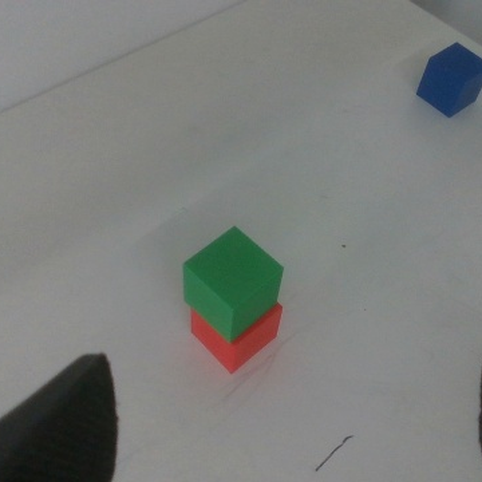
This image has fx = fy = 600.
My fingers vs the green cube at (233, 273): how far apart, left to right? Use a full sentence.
To line the gripper up with the green cube at (233, 273), it needs to move 0.037 meters to the left.
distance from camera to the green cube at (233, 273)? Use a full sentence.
Relative to the camera, the green cube at (233, 273) sits at a depth of 0.408 meters.
